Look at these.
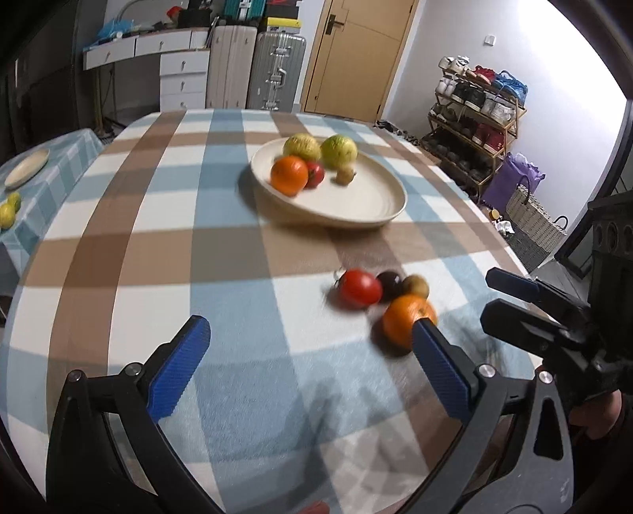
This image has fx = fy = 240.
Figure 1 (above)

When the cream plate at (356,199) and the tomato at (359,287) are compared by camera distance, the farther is the cream plate.
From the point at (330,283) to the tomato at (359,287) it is 33 mm.
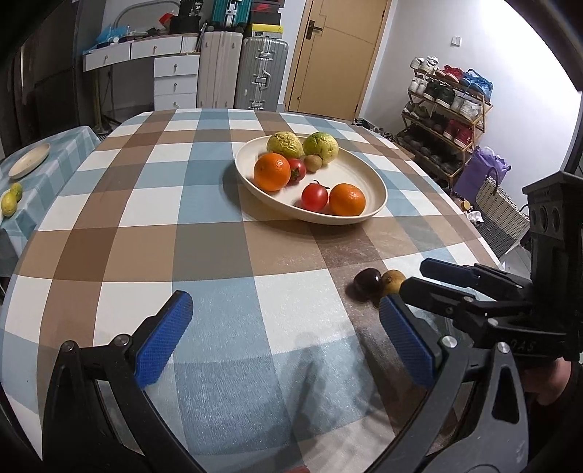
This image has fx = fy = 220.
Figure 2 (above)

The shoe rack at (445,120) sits 1212 mm from the camera.
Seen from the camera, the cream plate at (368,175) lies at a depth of 310 mm.
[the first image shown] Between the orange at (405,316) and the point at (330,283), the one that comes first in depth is the orange at (405,316).
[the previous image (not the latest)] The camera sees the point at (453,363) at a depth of 71 mm.
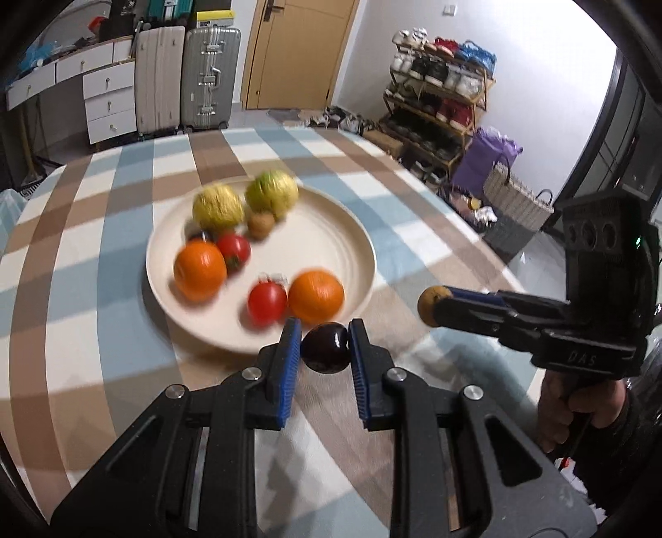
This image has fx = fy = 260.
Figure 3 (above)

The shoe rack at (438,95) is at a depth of 1303 mm.
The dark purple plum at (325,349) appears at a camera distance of 113 mm.
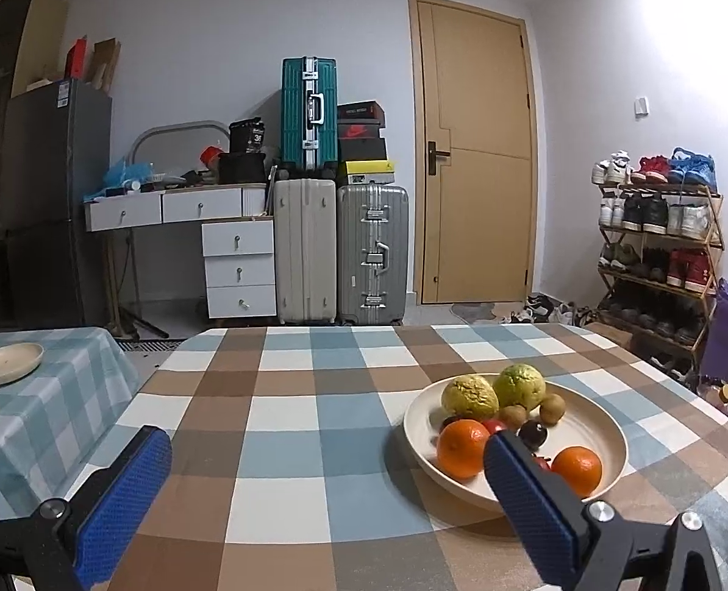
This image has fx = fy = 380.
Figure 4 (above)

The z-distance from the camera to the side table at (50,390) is 477 mm.
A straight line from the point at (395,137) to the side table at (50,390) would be 2197 mm long.
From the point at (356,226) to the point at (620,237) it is 1407 mm.
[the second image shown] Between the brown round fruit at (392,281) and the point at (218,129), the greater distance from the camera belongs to the point at (218,129).
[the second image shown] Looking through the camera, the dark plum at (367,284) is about 170 mm away.
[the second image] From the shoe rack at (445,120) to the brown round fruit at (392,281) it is 1733 mm.
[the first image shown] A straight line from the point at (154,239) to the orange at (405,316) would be 220 mm long.
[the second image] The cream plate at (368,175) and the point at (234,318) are 268 mm apart.
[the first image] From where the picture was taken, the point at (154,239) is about 191 mm away.
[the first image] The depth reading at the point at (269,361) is 146 mm.
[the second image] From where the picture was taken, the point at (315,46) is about 1672 mm away.
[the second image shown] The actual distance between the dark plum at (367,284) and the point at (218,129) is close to 368 mm.
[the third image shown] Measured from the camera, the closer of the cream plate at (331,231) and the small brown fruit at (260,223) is the small brown fruit.
